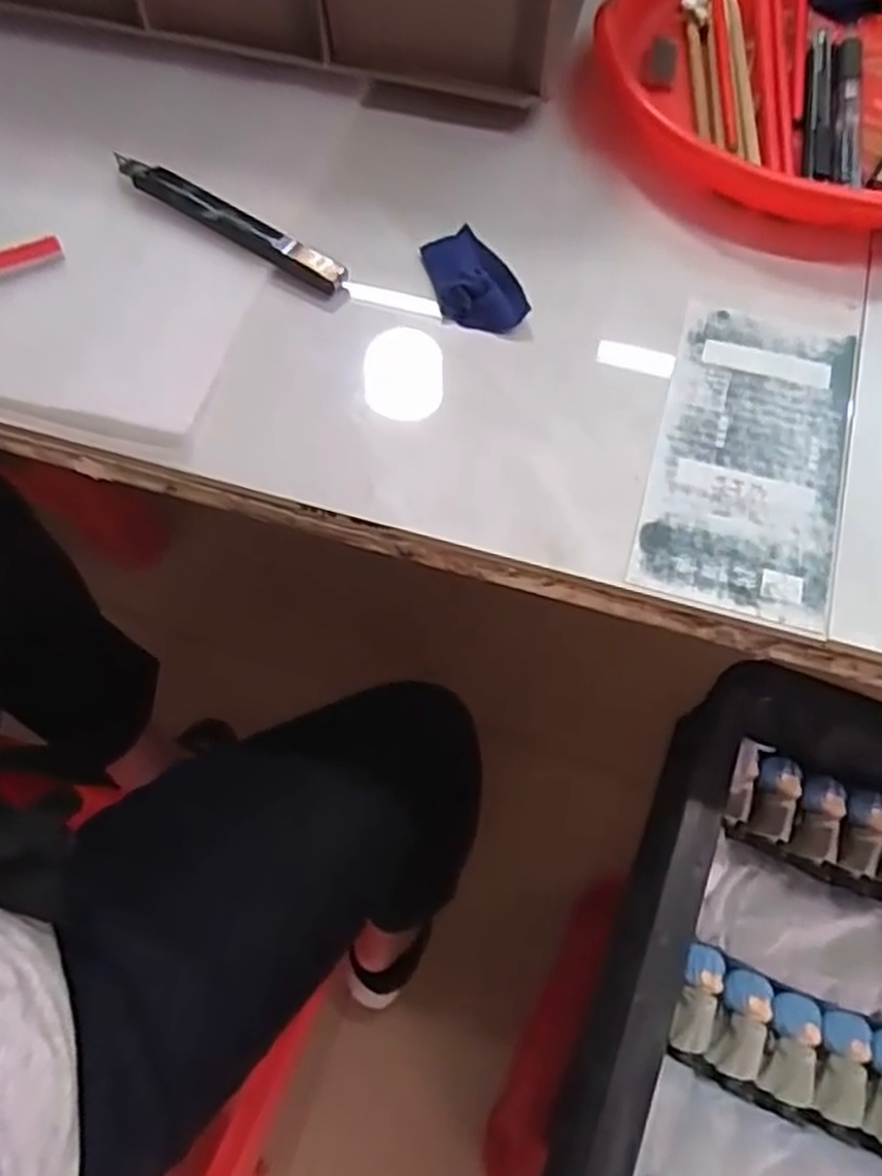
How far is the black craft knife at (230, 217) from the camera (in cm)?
40.4
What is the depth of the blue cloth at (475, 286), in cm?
39.1
